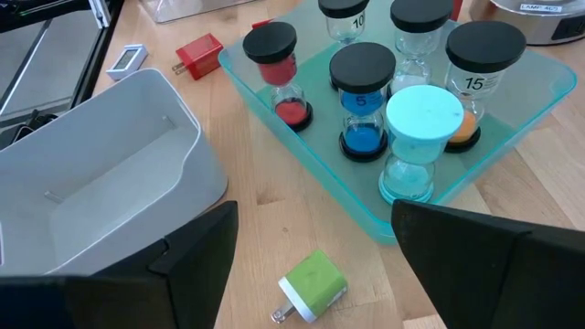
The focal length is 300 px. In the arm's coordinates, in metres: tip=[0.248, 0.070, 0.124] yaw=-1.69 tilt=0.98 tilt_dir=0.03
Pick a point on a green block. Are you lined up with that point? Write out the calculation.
Green block: pixel (311, 281)
Going straight down, the gripper lands at: (343, 283)
Gap right in the image: about -0.021 m
Gap up in the image: about 0.002 m
Image right, in the arm's axes = (cos(yaw), sin(yaw)) = (cos(-1.69), sin(-1.69)) = (-0.119, -0.993)
Image up, in the arm's axes = (-sin(yaw), cos(yaw)) = (0.993, -0.119)
Move = gap right * image right + gap up * image up = -0.021 * (-0.119, -0.993) + 0.002 * (0.993, -0.119) = (0.004, 0.021) m
Target = tip + move = (0.248, 0.070) + (0.004, 0.021) = (0.252, 0.091) m
Distance to move = sqrt(0.004^2 + 0.021^2) = 0.021 m
Lined up (within 0.02 m)? 0.021 >= 0.02, so no
